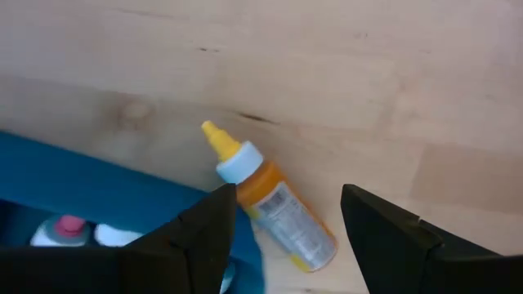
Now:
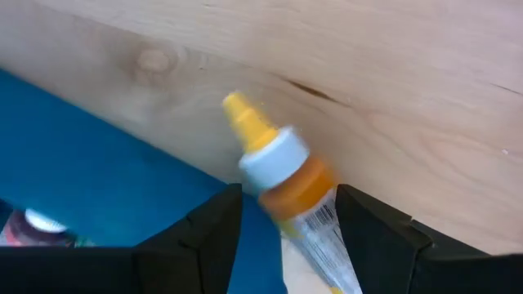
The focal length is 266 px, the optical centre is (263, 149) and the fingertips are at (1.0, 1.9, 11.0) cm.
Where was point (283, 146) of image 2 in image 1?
[246, 154]
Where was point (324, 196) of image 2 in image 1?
[276, 186]
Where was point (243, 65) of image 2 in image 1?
[204, 105]
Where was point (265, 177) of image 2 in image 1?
[234, 177]
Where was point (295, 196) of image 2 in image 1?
[256, 188]
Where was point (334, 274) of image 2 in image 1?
[289, 243]
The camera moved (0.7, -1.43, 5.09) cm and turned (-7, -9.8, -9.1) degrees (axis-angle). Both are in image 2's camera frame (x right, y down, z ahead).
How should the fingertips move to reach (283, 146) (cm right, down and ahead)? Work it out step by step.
Same point in image 1: (246, 154)
Lens distortion: small
Corrected for the turn = (246, 154) rotated by (7, 9.8, 9.1) degrees = (294, 122)
Shift in y = 122 - 146 = -24 px
Pixels from centre = 122 - 149 = -27 px
Depth = (focal length * move down - pixels from centre * move ahead) / shift = (266 * (-1.43) - (-27) * 5.09) / (-24) = (-380.38 - (-137.43)) / (-24) = -242.95 / (-24) = 10.1 cm
Right of the camera = (x - centre x) * depth / focal length = (283 - 263) * 10.1 / 266 = 0.8 cm
Down from the camera = (y - centre y) * depth / focal length = (146 - 149) * 10.1 / 266 = -0.1 cm
Offset = (right, down, depth) - fingertips = (0.8, -0.1, 10.1) - (1.0, 1.9, 11.0) = (-0.2, -2.0, -0.9) cm
Between the fingers? no
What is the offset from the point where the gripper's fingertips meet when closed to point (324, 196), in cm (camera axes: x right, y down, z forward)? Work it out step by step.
Same point in image 1: (276, 186)
Lens distortion: small
Corrected for the turn = (276, 186) rotated by (7, 9.8, 9.1) degrees = (318, 159)
Shift in y = 159 - 196 = -37 px
Pixels from centre = 159 - 149 = 10 px
Depth = (focal length * move down - pixels from centre * move ahead) / shift = (266 * (-1.43) - 10 * 5.09) / (-37) = (-380.38 - 50.9) / (-37) = -431.28 / (-37) = 11.7 cm
Right of the camera = (x - centre x) * depth / focal length = (324 - 263) * 11.7 / 266 = 2.7 cm
Down from the camera = (y - centre y) * depth / focal length = (196 - 149) * 11.7 / 266 = 2.1 cm
Offset = (right, down, depth) - fingertips = (2.7, 2.1, 11.7) - (1.0, 1.9, 11.0) = (1.7, 0.2, 0.7) cm
Between the fingers? maybe
